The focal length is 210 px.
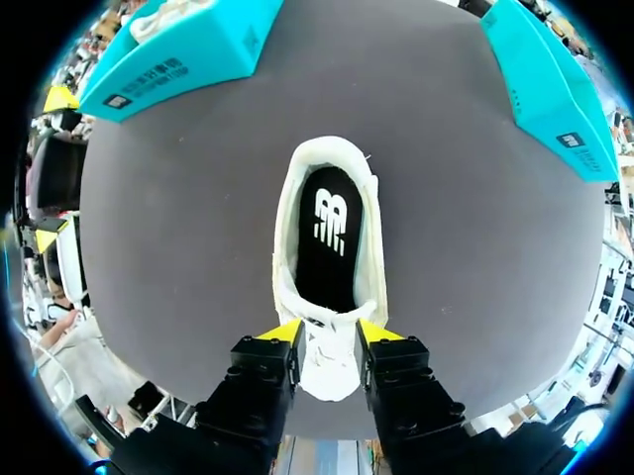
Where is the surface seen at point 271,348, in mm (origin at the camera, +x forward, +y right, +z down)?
(83, -26, 47)

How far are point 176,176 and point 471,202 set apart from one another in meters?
0.40

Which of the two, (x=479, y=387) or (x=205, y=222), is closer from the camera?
(x=205, y=222)

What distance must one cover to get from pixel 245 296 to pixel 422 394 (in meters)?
0.24

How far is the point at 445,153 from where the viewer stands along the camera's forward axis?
0.21m

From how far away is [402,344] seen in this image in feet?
0.28

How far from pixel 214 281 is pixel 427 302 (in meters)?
0.28

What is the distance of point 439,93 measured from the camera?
0.652ft

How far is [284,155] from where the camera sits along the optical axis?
0.22 meters

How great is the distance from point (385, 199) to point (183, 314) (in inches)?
13.35

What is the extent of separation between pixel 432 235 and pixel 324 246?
0.13 metres

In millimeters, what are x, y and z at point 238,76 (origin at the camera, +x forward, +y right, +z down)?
(195, -126, -228)

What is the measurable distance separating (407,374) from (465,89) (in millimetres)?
348

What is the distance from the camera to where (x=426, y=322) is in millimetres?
246

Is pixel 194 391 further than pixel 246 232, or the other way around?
pixel 194 391

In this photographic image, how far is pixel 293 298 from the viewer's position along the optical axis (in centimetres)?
14.2

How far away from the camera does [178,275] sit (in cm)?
24.8

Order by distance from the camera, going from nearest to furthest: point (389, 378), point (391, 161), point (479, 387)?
point (389, 378) → point (391, 161) → point (479, 387)

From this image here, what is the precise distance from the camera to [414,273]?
237 mm

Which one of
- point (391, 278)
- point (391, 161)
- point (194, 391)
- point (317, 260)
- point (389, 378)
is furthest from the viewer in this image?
point (194, 391)

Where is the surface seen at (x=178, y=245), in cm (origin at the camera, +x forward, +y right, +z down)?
(24.1, -21.7, 0.3)

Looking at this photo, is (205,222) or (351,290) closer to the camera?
(351,290)

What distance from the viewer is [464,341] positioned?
0.25m
